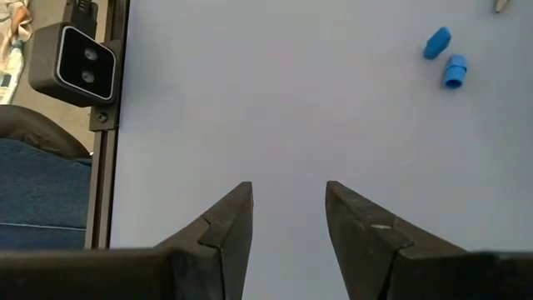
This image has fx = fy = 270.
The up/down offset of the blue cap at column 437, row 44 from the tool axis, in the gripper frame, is 5.7 cm up.
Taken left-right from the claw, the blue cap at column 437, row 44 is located 9.5 cm right.
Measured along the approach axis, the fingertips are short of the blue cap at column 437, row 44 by 8.2 cm.
